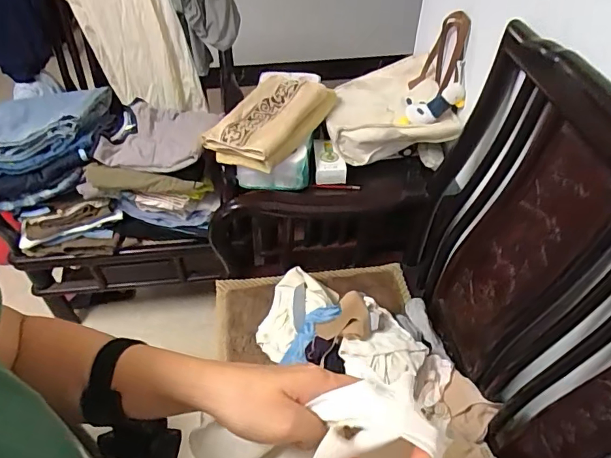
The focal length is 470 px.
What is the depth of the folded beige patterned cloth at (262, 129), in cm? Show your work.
Opposite edges: (227, 164), (317, 82)
Physical size ≈ 31.5 cm
Size in pixels = √((317 - 227)² + (164 - 82)²) = 122 px
Distance from the camera = focal length · physical size / size in pixels = 470 · 31.5 / 122 = 121.4 cm
